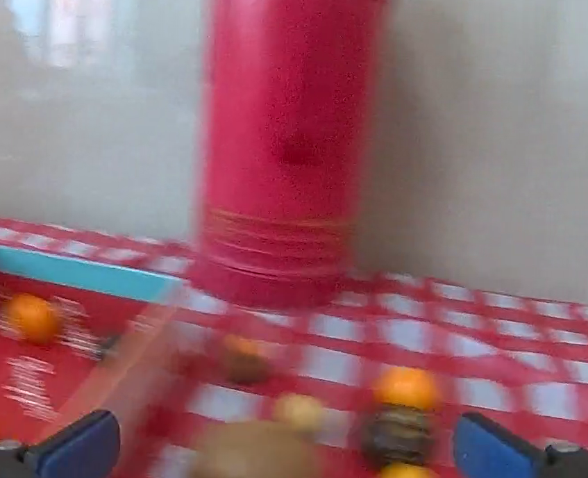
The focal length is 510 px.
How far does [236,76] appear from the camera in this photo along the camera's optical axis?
385 millimetres

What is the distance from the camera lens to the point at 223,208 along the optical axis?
0.42m

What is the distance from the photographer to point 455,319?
0.44 m

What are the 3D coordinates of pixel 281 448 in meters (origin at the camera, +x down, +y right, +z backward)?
(0.093, -0.006, -0.218)

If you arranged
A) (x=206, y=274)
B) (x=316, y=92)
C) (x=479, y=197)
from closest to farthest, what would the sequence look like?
1. (x=316, y=92)
2. (x=206, y=274)
3. (x=479, y=197)

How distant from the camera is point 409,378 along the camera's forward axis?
0.30 meters

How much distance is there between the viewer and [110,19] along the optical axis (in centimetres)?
53.4

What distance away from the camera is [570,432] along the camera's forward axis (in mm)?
295

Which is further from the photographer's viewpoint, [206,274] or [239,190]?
[206,274]

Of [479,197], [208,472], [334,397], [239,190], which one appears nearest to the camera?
[208,472]

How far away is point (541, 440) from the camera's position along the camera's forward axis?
0.29m

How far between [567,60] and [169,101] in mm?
430

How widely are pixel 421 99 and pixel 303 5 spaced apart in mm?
228

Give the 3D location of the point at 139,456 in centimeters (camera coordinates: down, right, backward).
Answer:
(11.3, -8.2, -24.6)

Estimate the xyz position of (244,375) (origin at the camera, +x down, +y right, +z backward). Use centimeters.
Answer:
(8.7, -3.2, -32.1)

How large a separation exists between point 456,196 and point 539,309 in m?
0.15

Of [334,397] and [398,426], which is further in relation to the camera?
[334,397]

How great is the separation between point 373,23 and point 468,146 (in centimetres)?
19.0

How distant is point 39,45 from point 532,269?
0.64 m

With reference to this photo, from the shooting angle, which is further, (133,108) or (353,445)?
(133,108)

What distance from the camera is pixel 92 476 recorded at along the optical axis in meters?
0.10

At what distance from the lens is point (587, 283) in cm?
52.2

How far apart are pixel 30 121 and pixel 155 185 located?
0.20 m
